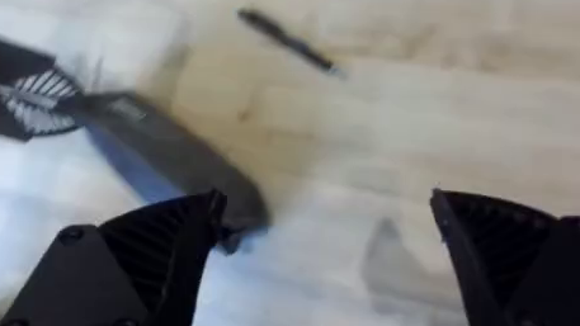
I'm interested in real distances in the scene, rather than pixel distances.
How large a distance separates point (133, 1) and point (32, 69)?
0.615ft

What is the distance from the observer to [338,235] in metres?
0.449

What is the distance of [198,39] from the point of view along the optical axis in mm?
540

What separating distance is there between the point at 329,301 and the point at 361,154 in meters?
0.146

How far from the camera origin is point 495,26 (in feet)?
1.437

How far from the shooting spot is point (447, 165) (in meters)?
0.427

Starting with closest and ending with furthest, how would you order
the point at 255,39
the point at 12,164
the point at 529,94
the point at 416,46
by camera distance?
the point at 529,94 < the point at 416,46 < the point at 255,39 < the point at 12,164

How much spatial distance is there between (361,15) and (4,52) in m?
0.333

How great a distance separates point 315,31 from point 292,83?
6.2 centimetres

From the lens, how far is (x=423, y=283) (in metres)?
0.416

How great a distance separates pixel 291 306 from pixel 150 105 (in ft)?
0.858

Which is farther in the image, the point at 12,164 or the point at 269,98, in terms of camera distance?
the point at 12,164

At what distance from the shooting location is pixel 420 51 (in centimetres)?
45.7

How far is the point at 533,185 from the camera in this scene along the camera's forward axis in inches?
15.73

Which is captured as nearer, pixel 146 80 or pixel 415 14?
pixel 415 14

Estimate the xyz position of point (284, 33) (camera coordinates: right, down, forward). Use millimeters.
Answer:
(-5, -141, 505)

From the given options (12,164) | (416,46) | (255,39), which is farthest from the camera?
(12,164)

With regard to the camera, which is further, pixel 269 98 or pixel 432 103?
pixel 269 98

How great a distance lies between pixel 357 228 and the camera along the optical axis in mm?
444

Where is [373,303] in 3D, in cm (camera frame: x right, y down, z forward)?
(7.8, 13.1, 42.8)

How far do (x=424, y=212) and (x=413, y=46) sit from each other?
168mm

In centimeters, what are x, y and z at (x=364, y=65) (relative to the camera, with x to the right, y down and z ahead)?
(7.7, -10.0, 47.2)

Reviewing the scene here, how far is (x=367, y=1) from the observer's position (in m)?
0.484
